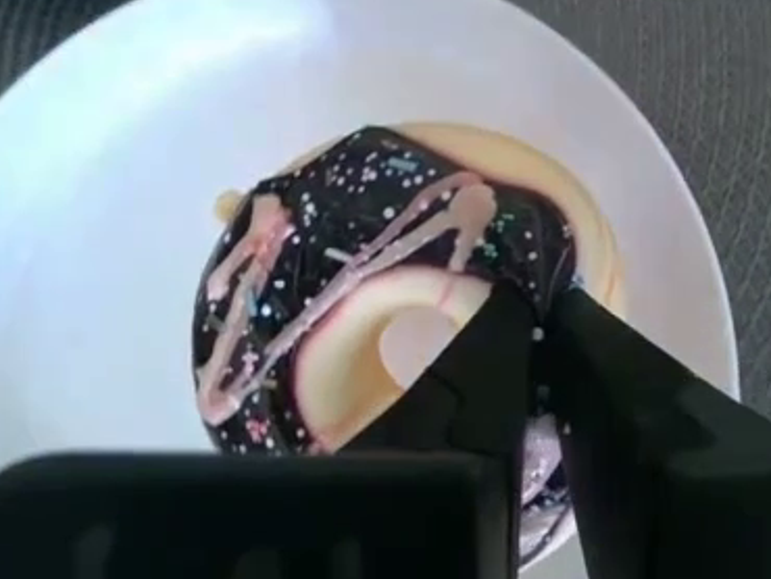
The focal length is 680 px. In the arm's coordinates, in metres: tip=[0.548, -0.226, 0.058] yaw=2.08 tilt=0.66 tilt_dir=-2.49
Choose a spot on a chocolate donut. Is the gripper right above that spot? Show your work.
Chocolate donut: pixel (363, 298)
Spot straight below the gripper: (541, 366)
Gap right in the picture ≈ -0.028 m
Gap up in the picture ≈ 0.005 m
Picture right, in the arm's axes = (cos(yaw), sin(yaw)) = (cos(2.08), sin(2.08)) = (-0.487, 0.873)
Picture up, in the arm's axes = (-sin(yaw), cos(yaw)) = (-0.873, -0.487)
Move = gap right × picture right + gap up × picture up = -0.028 × (-0.487, 0.873) + 0.005 × (-0.873, -0.487) = (0.009, -0.027) m
New position = tip + move = (0.548, -0.226) + (0.009, -0.027) = (0.557, -0.253) m
Length of the move = √(0.009² + (-0.027)²) = 0.028 m
Lined up (within 0.02 m)? 0.028 ≥ 0.02, so no
